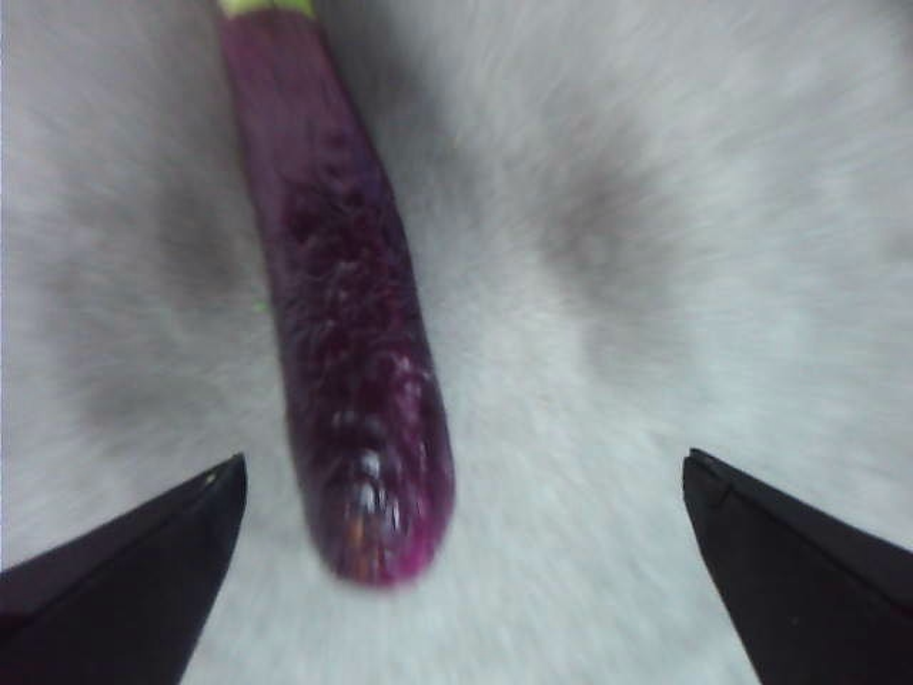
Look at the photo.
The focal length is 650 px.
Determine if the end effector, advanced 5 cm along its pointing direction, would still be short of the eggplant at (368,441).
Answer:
No.
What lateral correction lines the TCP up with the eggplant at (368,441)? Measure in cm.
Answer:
Left 2.4 cm.
